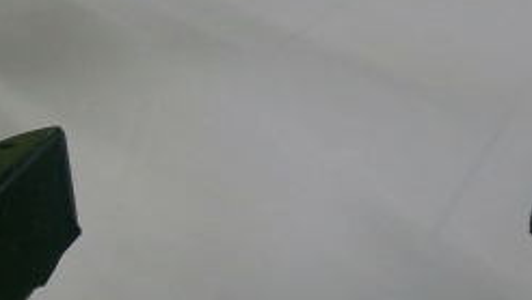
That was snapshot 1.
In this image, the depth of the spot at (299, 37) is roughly 10.5 inches.
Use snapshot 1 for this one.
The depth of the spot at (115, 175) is 7.4 inches.
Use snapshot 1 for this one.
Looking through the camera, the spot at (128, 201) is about 7.0 inches away.
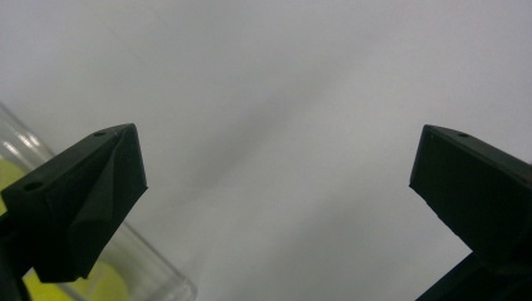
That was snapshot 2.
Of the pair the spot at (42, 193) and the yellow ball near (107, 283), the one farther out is the yellow ball near (107, 283).
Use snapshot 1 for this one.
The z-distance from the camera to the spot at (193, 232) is 6.6 inches.
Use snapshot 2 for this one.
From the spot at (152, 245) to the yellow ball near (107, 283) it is 1.7 inches.
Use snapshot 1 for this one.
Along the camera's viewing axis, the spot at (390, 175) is 7.5 inches out.
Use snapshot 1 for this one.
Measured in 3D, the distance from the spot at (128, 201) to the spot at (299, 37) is 5.5 inches.
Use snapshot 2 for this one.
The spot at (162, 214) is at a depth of 7.8 inches.
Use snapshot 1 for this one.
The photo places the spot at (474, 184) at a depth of 7.4 inches.
